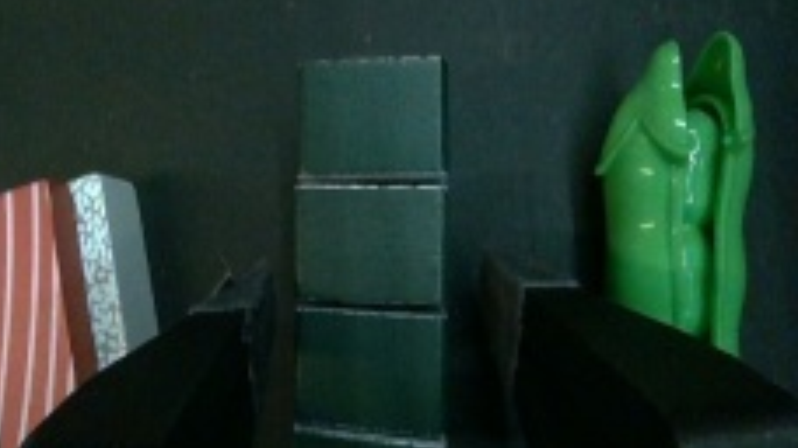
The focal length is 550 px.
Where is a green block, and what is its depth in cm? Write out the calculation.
Pixel: (379, 372)
Edge pixels: (299, 372), (442, 372)
Apparent span = 442 - 299 = 143 px
True span: about 3.2 cm
Depth = focal length * true span / apparent span = 550 * 3.2 / 143 = 12.3 cm
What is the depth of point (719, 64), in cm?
12.8
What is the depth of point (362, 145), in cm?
12.5
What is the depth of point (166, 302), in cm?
15.8
